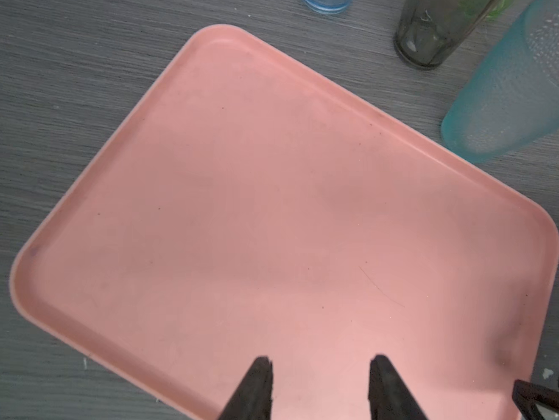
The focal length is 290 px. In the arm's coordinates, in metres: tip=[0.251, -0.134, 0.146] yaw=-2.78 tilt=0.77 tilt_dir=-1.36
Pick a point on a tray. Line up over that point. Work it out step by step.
Tray: at (264, 223)
Spot straight below the gripper: (289, 333)
Error right in the image ≈ -0.024 m
Error up in the image ≈ 0.082 m
Image right, in the arm's axes = (cos(yaw), sin(yaw)) = (cos(-2.78), sin(-2.78)) = (-0.935, -0.354)
Image up, in the arm's axes = (-sin(yaw), cos(yaw)) = (0.354, -0.935)
Move = error right × image right + error up × image up = -0.024 × (-0.935, -0.354) + 0.082 × (0.354, -0.935) = (0.051, -0.068) m
New position = tip + move = (0.251, -0.134) + (0.051, -0.068) = (0.302, -0.202) m
Distance to move = √(0.051² + (-0.068)²) = 0.085 m
Already lined up (within 0.02 m)? 0.085 ≥ 0.02, so no
